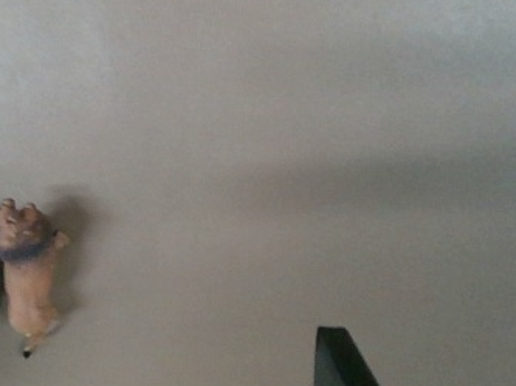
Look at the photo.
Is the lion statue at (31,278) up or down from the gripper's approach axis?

down

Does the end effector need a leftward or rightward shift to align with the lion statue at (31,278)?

left

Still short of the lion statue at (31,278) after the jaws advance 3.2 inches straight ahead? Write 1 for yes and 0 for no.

1

